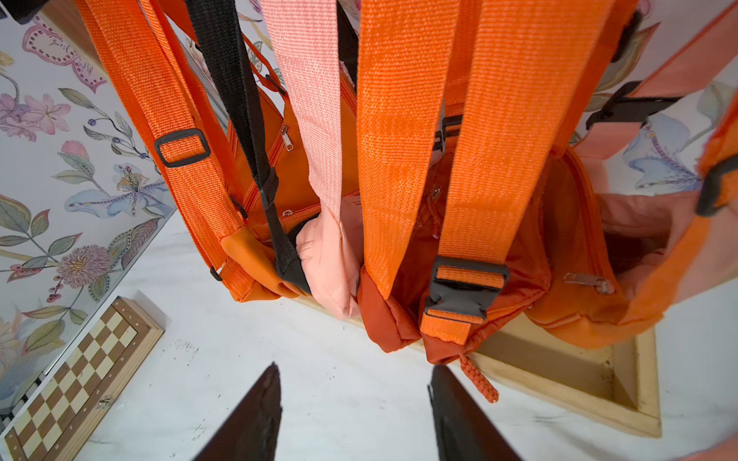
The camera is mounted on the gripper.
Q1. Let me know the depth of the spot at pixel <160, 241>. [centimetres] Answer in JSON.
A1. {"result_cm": 59}

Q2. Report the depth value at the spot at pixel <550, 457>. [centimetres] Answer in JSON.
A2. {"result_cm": 32}

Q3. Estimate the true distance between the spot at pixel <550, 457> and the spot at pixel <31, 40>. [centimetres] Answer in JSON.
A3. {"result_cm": 91}

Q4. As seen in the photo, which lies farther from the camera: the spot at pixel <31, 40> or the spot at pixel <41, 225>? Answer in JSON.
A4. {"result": "spot at pixel <41, 225>"}

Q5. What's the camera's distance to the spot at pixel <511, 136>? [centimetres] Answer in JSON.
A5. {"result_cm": 12}

